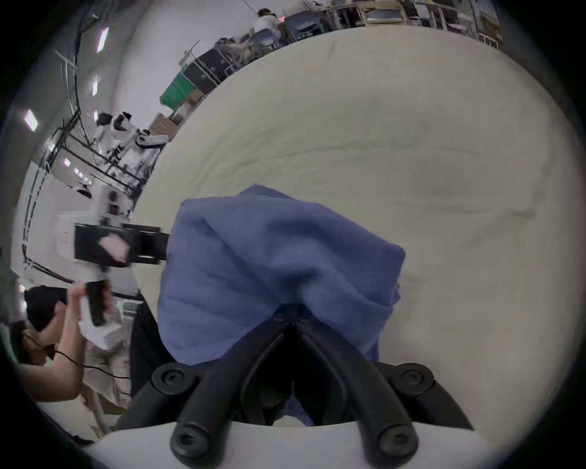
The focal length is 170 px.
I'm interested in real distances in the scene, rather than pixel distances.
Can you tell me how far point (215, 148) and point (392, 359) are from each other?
0.44m

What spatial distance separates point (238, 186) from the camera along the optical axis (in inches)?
8.90

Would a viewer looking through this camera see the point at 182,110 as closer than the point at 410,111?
No

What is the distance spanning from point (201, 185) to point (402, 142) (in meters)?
0.32

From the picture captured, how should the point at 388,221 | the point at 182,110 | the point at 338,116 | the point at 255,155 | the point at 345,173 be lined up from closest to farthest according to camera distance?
the point at 388,221, the point at 345,173, the point at 338,116, the point at 255,155, the point at 182,110

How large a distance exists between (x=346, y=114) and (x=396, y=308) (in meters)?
0.22

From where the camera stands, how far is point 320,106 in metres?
0.21

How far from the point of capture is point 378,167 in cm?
13.9

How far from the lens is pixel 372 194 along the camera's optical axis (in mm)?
134

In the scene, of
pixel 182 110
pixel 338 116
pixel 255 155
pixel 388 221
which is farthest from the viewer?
pixel 182 110

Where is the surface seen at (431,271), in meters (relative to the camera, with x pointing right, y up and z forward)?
(0.096, -0.026, 0.094)

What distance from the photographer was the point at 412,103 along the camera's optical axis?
0.459 feet

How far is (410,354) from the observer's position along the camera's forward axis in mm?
82

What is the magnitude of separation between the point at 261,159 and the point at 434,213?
211mm

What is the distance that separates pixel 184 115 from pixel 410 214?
7.88m

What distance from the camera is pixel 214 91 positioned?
90.8cm

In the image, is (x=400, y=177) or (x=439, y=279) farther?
(x=400, y=177)

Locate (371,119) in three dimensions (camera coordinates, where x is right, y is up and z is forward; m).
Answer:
(0.092, 0.135, 0.161)

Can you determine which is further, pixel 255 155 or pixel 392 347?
pixel 255 155

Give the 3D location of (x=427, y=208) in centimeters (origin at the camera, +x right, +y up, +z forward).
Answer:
(10.5, 2.1, 10.8)

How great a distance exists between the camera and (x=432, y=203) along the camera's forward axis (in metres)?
0.11

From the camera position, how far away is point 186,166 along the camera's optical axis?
39.4 centimetres
